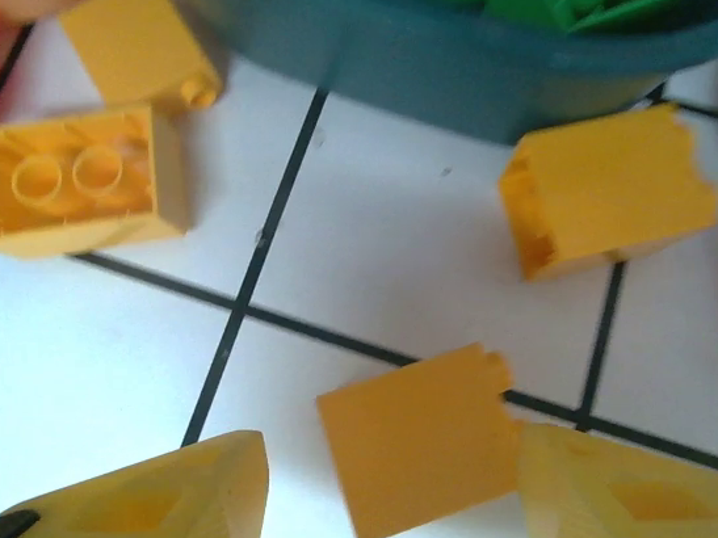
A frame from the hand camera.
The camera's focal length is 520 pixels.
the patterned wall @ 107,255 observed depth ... Patterned wall not visible
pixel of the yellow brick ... 414,450
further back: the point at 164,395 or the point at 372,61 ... The point at 164,395
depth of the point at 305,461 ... 14.0 cm
